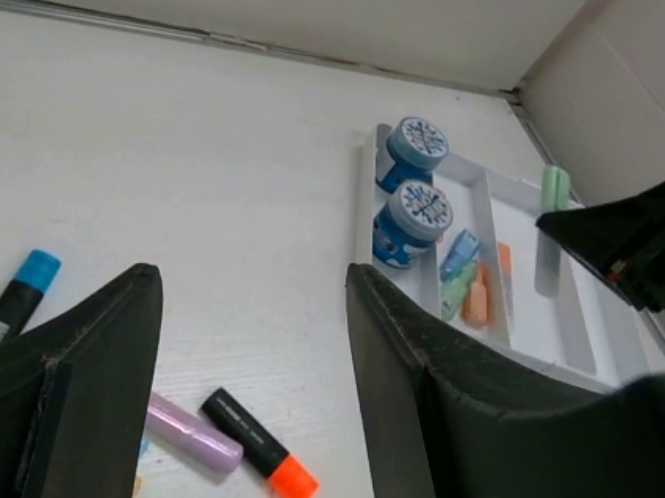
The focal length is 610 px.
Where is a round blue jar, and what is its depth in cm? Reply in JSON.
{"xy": [413, 220], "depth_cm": 58.9}
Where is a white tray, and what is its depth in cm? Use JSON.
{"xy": [559, 337], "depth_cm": 67.2}
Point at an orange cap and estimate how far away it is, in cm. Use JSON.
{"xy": [291, 481], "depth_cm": 44.0}
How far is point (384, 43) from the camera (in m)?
0.87
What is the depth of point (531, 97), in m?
1.03
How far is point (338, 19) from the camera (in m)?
0.82
